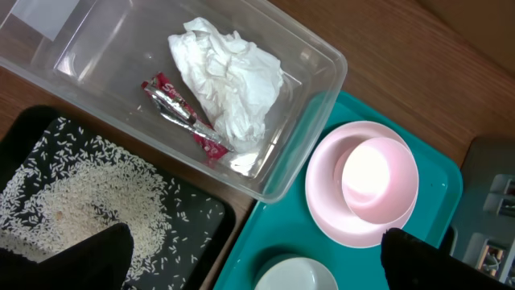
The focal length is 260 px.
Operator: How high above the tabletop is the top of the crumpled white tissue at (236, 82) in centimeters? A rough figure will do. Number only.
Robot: 5
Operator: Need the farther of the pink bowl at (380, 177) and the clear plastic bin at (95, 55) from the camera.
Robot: pink bowl
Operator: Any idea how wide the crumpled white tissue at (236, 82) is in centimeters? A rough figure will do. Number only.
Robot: 11
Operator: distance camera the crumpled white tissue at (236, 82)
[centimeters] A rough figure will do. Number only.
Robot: 32
